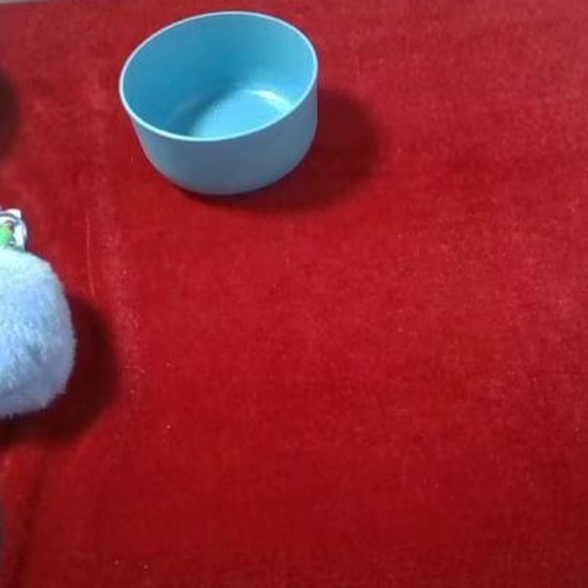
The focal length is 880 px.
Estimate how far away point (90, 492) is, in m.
0.405
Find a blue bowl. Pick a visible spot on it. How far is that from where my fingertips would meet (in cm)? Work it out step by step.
Where the fingertips would meet: pixel (324, 460), depth ≈ 12.0 cm
Blue bowl: pixel (217, 89), depth ≈ 57.2 cm
Ahead = object depth - fingertip depth = 57.2 - 12.0 = 45.2 cm
Right of the fingertips ≈ -6.0 cm
Down from the fingertips ≈ -12.7 cm
Distance = √(ahead² + right² + down²) = √(45.2² + (-6.0)² + (-12.7)²) = 47.3 cm
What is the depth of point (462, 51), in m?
0.598
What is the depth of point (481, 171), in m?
0.523
